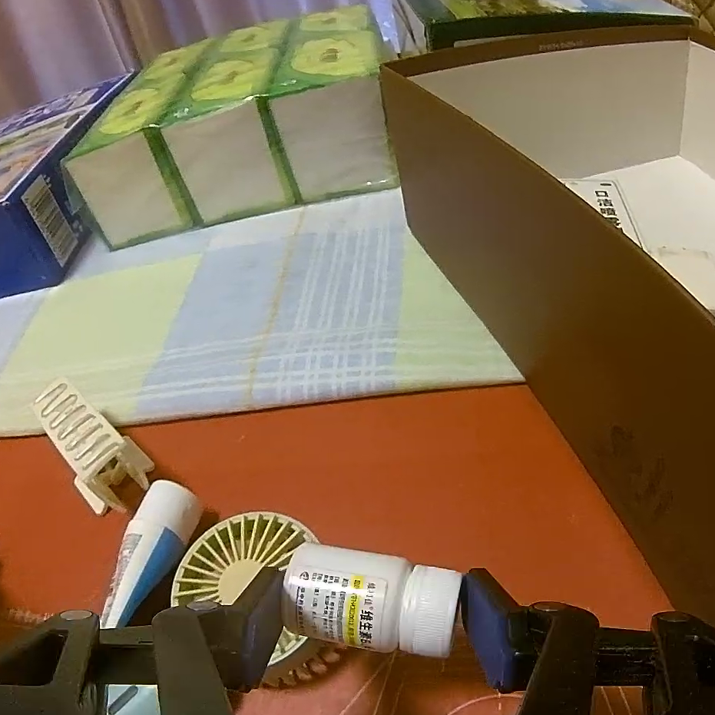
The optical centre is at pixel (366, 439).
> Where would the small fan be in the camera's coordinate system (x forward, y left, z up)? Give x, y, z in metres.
0.209, 0.054, -0.041
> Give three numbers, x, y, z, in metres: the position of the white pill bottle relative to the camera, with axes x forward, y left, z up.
0.131, 0.007, -0.035
